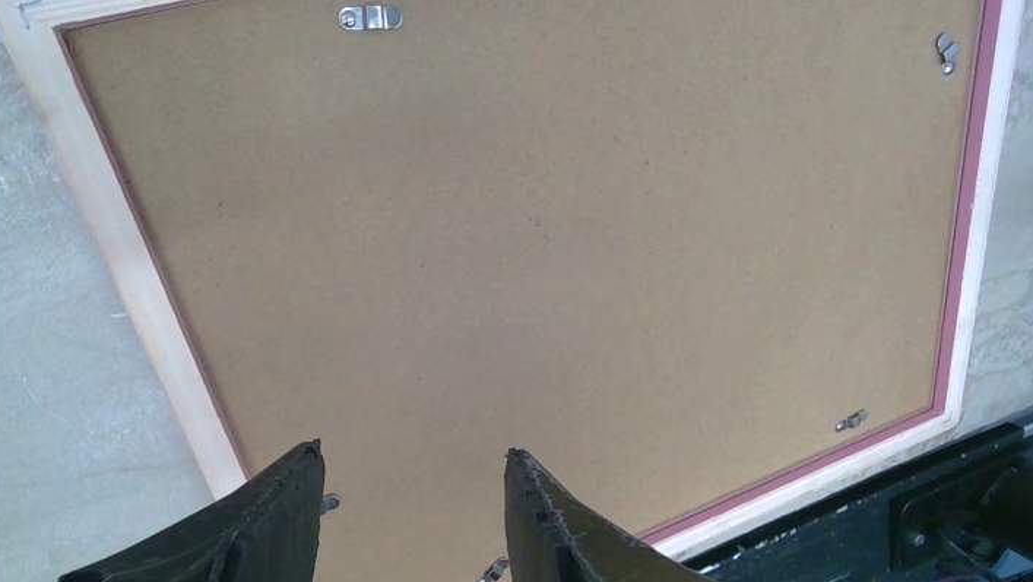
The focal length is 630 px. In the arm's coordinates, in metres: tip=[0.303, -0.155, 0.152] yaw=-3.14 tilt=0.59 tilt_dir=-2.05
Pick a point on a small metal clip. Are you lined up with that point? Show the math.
Small metal clip: at (947, 48)
Spot straight below the gripper: (335, 319)
Gap right in the image ≈ 0.321 m
Gap up in the image ≈ 0.121 m
Image right, in the arm's axes = (cos(yaw), sin(yaw)) = (cos(-3.14), sin(-3.14)) = (-1.000, -0.002)
Image up, in the arm's axes = (-sin(yaw), cos(yaw)) = (0.002, -1.000)
Move = gap right × image right + gap up × image up = 0.321 × (-1.000, -0.002) + 0.121 × (0.002, -1.000) = (-0.321, -0.122) m
Target = tip + move = (0.303, -0.155) + (-0.321, -0.122) = (-0.018, -0.277) m
Length of the move = √((-0.321)² + (-0.122)²) = 0.343 m
Lined up (within 0.02 m)? 0.343 ≥ 0.02, so no
